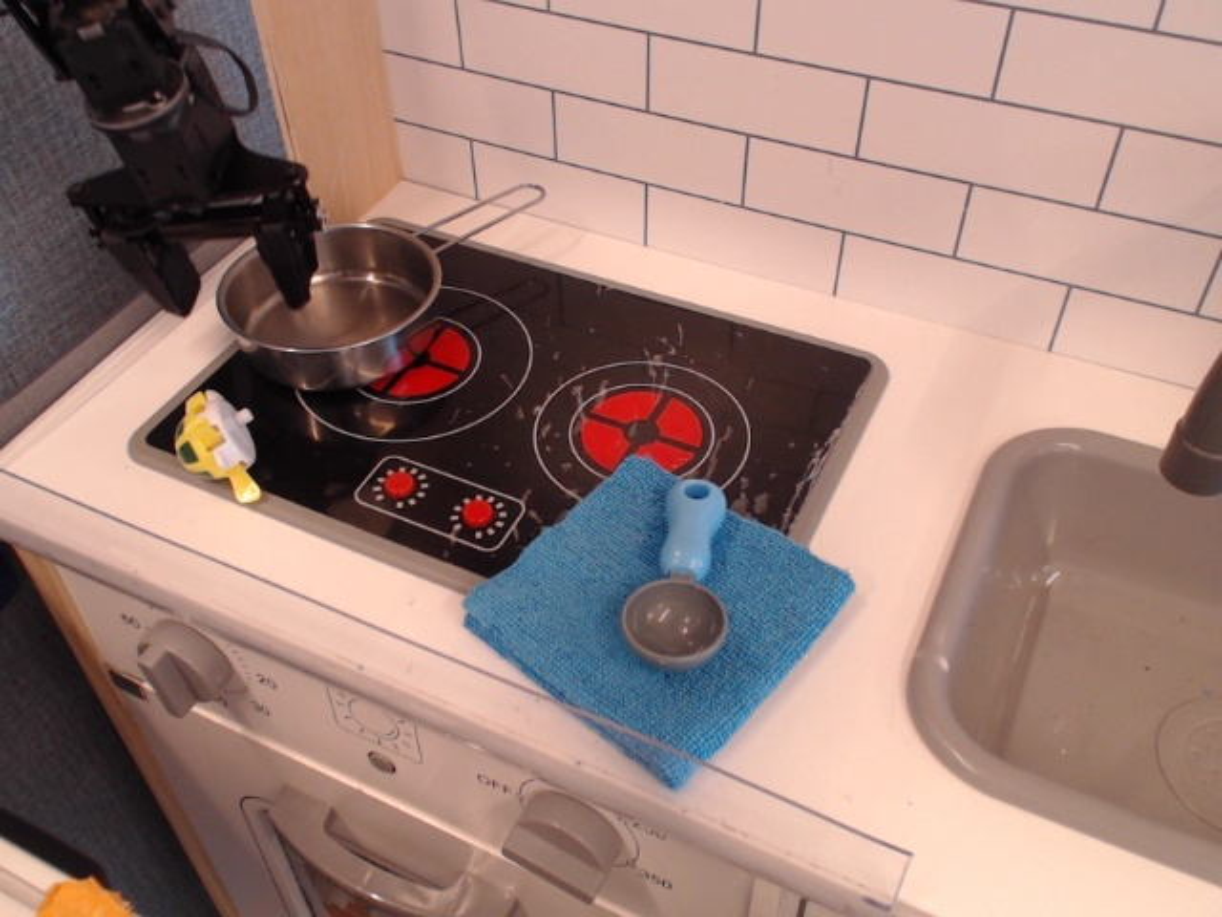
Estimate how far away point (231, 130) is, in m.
0.492
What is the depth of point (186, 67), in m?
0.453
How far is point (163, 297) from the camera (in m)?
0.515
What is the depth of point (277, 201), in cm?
48.0
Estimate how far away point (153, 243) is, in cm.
50.0
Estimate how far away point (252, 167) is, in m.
0.477
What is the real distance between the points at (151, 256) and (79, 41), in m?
0.110
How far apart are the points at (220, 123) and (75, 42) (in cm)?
7.7
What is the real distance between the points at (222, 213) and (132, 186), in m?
0.036
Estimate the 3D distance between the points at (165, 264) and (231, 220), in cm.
4.7
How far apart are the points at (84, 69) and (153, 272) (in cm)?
10.3
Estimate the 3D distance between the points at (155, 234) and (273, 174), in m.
0.064
